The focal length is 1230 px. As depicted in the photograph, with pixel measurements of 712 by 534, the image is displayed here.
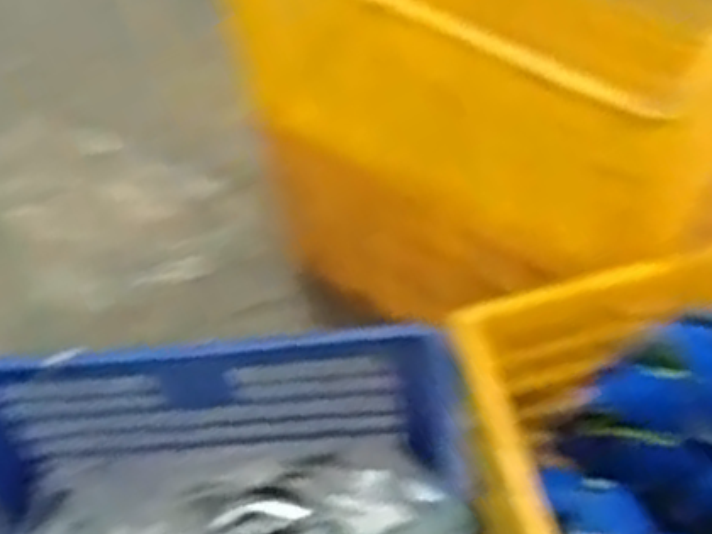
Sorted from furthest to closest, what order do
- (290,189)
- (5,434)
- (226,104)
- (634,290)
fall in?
(226,104) → (290,189) → (5,434) → (634,290)

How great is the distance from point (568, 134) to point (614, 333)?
9.01 inches

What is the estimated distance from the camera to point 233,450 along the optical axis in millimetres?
1548

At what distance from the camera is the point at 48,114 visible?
2101mm

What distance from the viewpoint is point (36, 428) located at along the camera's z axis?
5.009 feet

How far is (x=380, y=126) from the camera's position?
1.489 meters

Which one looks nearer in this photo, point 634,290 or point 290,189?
point 634,290

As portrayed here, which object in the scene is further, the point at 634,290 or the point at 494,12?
the point at 494,12

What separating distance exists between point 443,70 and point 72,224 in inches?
35.74

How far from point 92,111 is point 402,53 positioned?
85.8 cm

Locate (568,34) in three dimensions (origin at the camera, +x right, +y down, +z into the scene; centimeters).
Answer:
(30.2, -32.7, 176.5)

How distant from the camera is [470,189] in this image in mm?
1472

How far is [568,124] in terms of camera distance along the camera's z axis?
128.2 centimetres

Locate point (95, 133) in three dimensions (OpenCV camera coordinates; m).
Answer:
(-0.437, -0.223, 2.103)

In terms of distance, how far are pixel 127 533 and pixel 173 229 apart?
27.26 inches

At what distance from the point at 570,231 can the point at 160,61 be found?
876mm

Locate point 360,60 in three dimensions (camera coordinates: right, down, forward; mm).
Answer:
(6, -235, 1433)

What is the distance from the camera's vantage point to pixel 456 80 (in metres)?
1.352

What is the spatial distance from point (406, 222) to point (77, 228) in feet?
2.316

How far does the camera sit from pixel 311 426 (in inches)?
60.15

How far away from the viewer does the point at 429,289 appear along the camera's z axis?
166.7 centimetres

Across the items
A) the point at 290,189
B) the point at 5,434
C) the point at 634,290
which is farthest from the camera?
the point at 290,189

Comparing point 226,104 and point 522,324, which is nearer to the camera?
point 522,324
